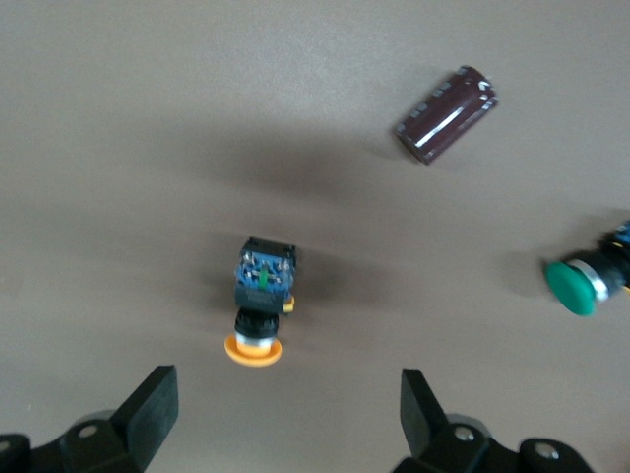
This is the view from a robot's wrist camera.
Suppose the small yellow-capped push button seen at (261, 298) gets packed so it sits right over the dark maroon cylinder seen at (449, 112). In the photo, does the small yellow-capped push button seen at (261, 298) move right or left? right
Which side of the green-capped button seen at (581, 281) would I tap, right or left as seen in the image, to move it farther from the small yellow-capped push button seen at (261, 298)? left
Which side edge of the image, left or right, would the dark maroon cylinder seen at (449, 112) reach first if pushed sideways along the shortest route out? right
